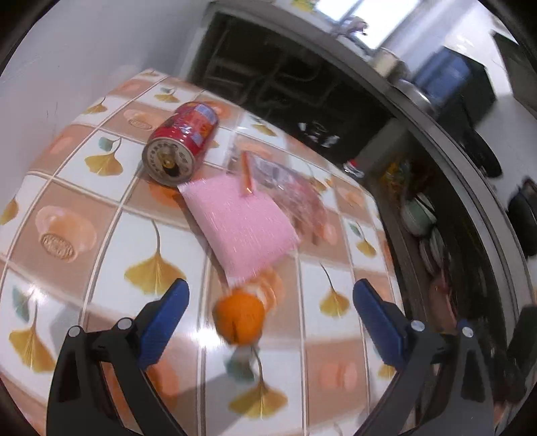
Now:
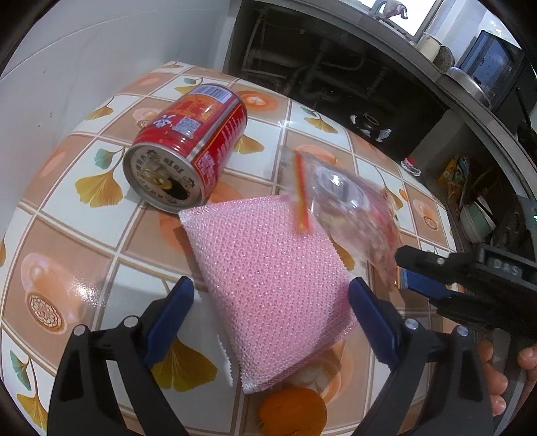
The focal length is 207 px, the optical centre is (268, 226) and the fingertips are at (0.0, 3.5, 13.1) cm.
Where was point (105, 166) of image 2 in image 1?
[107, 150]
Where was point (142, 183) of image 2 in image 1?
[151, 163]
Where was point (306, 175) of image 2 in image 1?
[250, 163]
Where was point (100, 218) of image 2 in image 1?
[107, 183]
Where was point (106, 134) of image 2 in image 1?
[105, 127]
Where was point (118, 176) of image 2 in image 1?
[119, 157]
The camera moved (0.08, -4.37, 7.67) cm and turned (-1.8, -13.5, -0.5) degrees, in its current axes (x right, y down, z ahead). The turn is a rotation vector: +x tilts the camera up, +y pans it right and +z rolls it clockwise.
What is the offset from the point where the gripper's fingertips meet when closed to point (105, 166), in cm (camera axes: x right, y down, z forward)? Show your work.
In image 1: (107, 150)
Lens distortion: too large to triangulate
Depth: about 13.1 cm
Right of the camera: about -14.0 cm
Down from the camera: about -5.1 cm
From the fingertips = (right, down, depth) - fingertips = (-14.0, -5.1, 13.1) - (0.0, 3.5, 13.1) = (-14.0, -8.6, 0.0) cm
Is that point where the fingertips would close? no
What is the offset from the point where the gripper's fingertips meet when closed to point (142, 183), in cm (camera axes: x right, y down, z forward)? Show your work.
In image 1: (151, 163)
Lens distortion: too large to triangulate
Depth: about 11.2 cm
Right of the camera: about -8.0 cm
Down from the camera: about -2.7 cm
From the fingertips = (right, down, depth) - fingertips = (-8.0, -2.7, 11.2) - (0.0, 3.5, 13.1) = (-8.0, -6.2, -1.9) cm
Is that point where the fingertips would close? no
